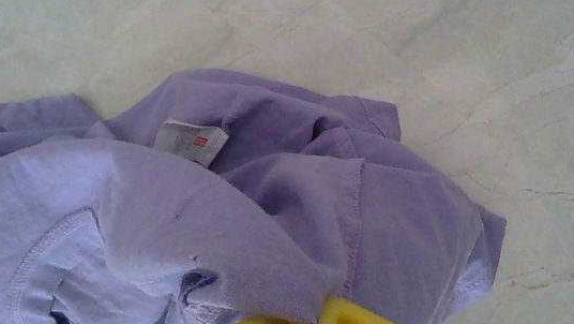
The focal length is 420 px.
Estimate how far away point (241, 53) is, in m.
0.297
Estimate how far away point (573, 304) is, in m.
0.237
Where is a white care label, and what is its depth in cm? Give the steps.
Location: (197, 143)
Edges: (161, 128), (219, 150)
Size in the image = sqrt((219 - 161)^2 + (150 - 128)^2) = 62 px
Actual size: about 3.5 cm
Depth = focal length * actual size / size in the image = 420 * 3.5 / 62 = 23.7 cm
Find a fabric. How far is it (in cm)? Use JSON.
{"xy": [90, 264], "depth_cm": 23.9}
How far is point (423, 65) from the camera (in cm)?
26.7
